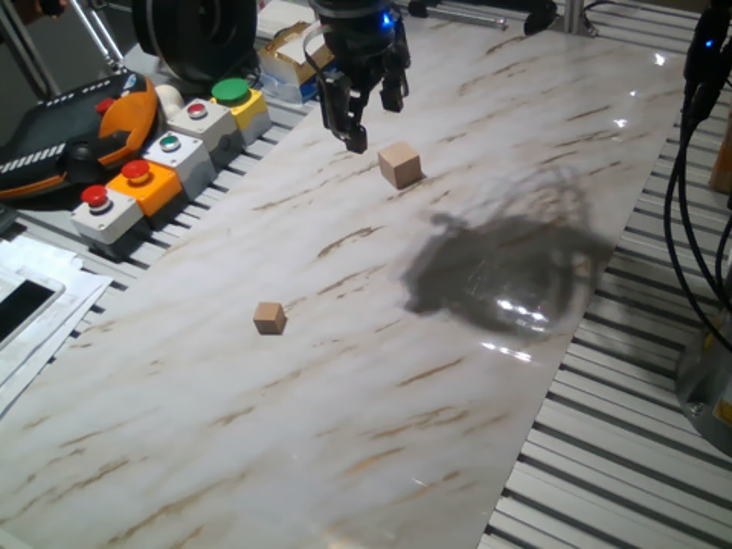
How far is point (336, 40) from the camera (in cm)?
72.7
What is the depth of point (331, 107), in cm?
75.1
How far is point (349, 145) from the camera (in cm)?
80.9
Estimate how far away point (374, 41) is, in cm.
72.9
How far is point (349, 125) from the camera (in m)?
0.783
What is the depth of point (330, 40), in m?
0.733
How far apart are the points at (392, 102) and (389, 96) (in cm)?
0.9
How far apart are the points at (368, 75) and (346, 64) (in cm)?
2.9
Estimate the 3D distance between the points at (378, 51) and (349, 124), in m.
0.088
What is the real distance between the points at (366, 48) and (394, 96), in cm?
12.9
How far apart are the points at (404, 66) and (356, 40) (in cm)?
12.6
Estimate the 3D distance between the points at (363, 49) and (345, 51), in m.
0.019
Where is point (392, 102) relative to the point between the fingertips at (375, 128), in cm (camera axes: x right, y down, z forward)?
1.8, -3.6, 1.8
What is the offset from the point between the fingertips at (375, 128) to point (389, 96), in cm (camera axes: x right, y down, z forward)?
1.5, -4.2, 1.3
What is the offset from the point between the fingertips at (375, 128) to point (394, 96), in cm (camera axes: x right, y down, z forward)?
2.1, -4.1, 0.9
